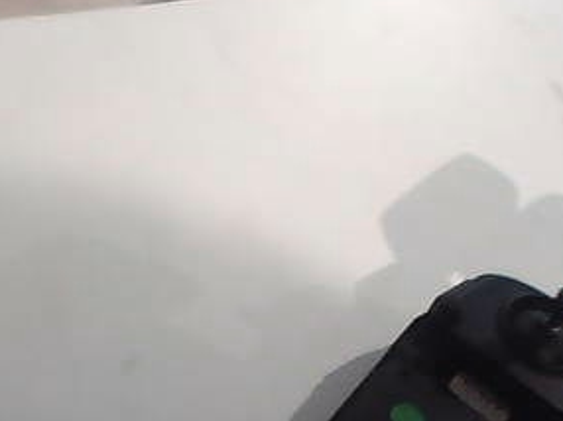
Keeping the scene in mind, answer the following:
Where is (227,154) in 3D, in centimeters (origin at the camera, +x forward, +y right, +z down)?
(37.0, -2.3, -2.3)

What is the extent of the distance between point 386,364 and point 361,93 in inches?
6.70

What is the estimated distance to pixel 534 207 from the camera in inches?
16.00

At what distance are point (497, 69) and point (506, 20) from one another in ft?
0.164

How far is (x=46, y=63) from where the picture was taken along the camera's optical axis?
37.1 centimetres

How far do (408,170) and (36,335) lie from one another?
18.4 cm

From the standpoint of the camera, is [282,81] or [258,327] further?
[282,81]

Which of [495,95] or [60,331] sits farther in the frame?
[495,95]

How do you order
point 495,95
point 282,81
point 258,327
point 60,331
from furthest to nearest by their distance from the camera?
point 495,95, point 282,81, point 258,327, point 60,331

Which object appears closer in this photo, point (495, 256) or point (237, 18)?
point (495, 256)

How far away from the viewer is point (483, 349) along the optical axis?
298 millimetres

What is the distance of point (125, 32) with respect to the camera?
0.400 m

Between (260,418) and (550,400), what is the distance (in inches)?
3.61

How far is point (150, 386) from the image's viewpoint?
0.289m

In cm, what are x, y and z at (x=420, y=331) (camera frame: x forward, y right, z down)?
(30.1, 4.6, 4.0)

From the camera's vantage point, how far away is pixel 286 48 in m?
0.428

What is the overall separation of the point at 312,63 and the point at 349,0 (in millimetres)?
63

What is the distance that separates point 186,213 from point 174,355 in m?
0.064

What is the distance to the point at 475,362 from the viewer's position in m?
0.298

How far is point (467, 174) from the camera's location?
408mm

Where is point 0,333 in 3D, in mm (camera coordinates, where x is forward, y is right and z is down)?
(285, -91, 40)

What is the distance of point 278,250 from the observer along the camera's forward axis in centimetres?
34.4

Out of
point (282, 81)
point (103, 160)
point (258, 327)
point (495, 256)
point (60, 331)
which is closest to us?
point (60, 331)
